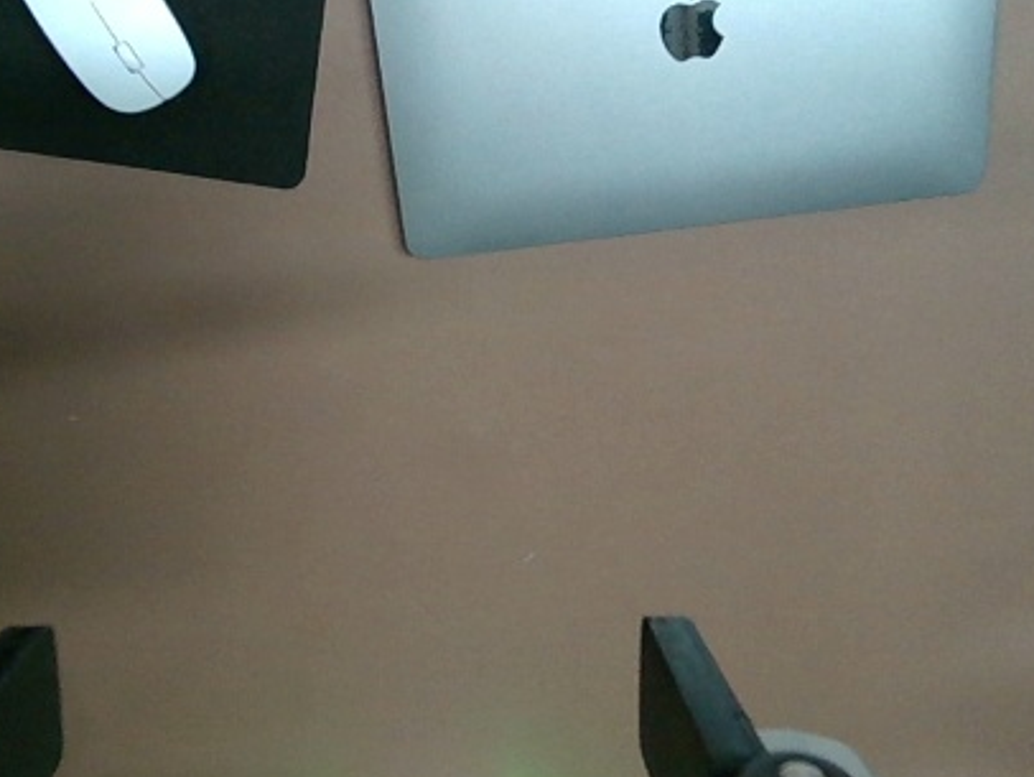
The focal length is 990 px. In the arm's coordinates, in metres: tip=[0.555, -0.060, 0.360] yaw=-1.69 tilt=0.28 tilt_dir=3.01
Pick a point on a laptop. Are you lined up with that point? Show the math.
Laptop: at (696, 3)
Going straight down, the gripper lands at: (398, 139)
Error right in the picture ≈ 0.145 m
Error up in the picture ≈ 0.064 m
Picture right, in the arm's axes = (cos(yaw), sin(yaw)) = (cos(-1.69), sin(-1.69)) = (-0.119, -0.993)
Picture up, in the arm's axes = (-sin(yaw), cos(yaw)) = (0.993, -0.119)
Move = error right × picture right + error up × picture up = 0.145 × (-0.119, -0.993) + 0.064 × (0.993, -0.119) = (0.046, -0.152) m
New position = tip + move = (0.555, -0.060) + (0.046, -0.152) = (0.601, -0.212) m
Distance to move = √(0.046² + (-0.152)²) = 0.159 m
Lined up (within 0.02 m)? 0.159 ≥ 0.02, so no
